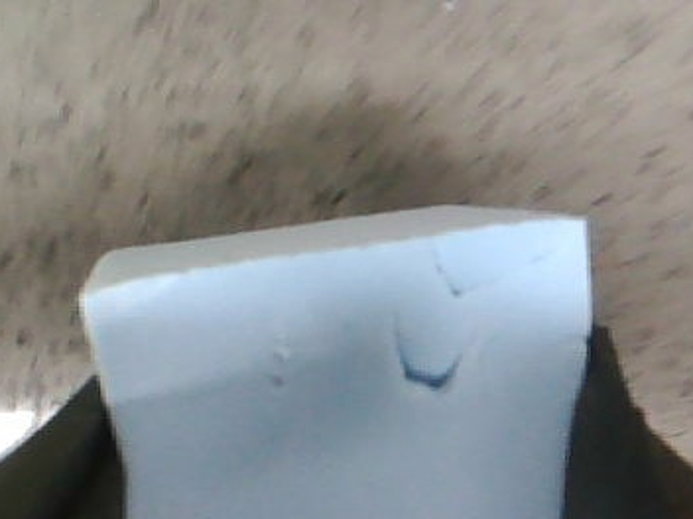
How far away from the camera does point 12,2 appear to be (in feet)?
0.66

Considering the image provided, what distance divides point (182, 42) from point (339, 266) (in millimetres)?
113

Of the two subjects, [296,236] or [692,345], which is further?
[692,345]

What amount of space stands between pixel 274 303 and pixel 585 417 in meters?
0.04

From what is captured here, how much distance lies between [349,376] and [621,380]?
31 mm

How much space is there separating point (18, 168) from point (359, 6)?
79 mm

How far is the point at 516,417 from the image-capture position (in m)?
0.11

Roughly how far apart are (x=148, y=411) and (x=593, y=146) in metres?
0.14

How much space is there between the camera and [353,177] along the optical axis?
20.9 centimetres

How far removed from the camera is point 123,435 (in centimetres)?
10.4

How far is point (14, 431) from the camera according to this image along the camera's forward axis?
20.6 centimetres

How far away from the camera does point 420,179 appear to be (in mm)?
210

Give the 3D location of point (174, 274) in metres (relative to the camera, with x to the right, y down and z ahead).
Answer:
(-0.018, 0.002, 0.103)

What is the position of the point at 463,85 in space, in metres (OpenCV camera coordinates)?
(0.026, -0.038, 0.210)

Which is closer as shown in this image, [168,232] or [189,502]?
[189,502]

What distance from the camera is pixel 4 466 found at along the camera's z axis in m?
0.09

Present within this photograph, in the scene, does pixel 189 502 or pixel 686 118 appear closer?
pixel 189 502

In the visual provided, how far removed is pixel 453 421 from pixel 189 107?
0.377 ft

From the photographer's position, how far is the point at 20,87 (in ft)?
0.66

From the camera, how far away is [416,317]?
0.11m

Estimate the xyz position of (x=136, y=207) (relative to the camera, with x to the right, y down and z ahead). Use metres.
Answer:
(-0.044, -0.011, 0.205)
